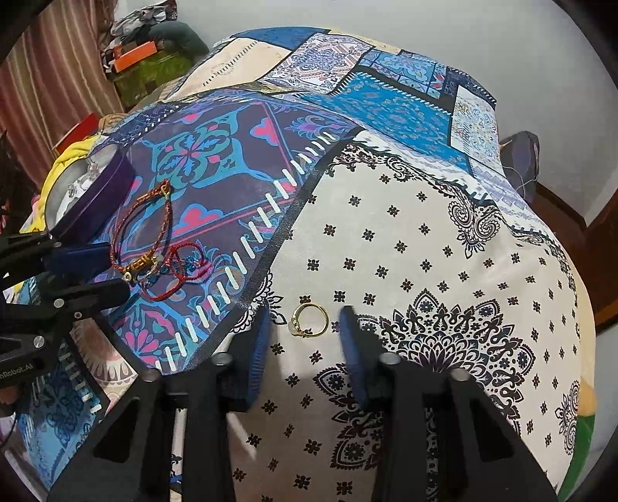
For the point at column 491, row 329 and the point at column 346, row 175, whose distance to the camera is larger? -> The point at column 346, row 175
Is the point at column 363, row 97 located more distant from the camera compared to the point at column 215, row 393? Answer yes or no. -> Yes
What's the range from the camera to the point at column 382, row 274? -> Roughly 12.6 centimetres
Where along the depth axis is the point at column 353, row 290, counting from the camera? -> Roughly 12.6 centimetres
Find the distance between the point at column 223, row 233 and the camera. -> Roughly 14.0 centimetres
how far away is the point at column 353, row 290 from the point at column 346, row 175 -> Roughly 7.1 centimetres
